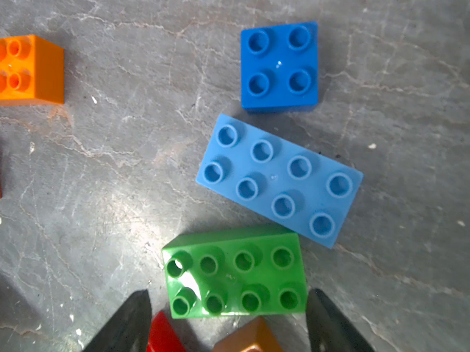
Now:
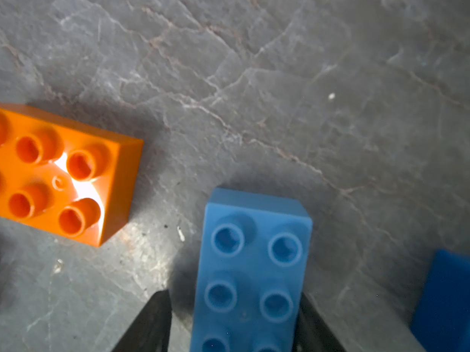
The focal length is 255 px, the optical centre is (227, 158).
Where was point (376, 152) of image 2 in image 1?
[191, 0]
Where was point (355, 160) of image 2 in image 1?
[180, 11]
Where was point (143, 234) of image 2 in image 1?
[73, 107]
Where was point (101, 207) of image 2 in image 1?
[31, 73]
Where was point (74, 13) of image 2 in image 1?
out of view
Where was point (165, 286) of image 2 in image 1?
[91, 138]
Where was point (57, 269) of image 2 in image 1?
[32, 149]
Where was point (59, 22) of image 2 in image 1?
[13, 1]
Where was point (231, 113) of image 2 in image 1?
[105, 13]
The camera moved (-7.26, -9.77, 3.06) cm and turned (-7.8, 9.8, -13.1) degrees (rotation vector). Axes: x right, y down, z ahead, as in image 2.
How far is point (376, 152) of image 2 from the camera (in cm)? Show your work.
Same point in image 1: (191, 0)
Lens distortion: small, but non-square pixels can throw off triangulation
Depth ≈ 8.9 cm
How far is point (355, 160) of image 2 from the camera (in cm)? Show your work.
Same point in image 1: (180, 11)
Lens distortion: small, but non-square pixels can throw off triangulation
Depth ≈ 8.9 cm
